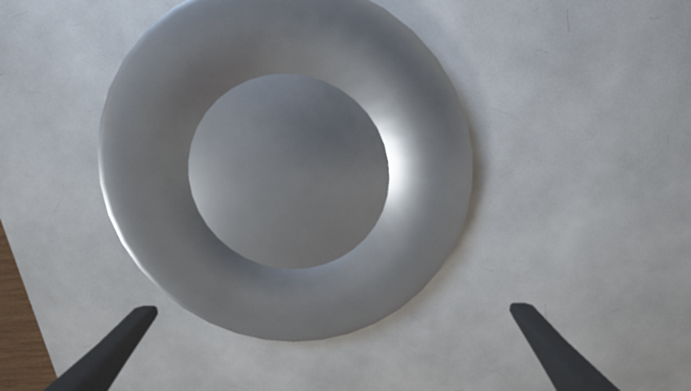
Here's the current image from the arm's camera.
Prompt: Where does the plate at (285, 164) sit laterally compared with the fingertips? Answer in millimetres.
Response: For the plate at (285, 164): 30mm left.

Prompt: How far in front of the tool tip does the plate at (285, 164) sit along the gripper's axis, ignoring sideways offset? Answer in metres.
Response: Something like 0.121m.

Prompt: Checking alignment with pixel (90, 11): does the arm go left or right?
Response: Left!

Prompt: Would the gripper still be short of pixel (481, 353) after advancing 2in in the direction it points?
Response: yes

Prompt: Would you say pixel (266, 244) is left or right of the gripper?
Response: I'd say left.

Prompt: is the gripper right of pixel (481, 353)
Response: no

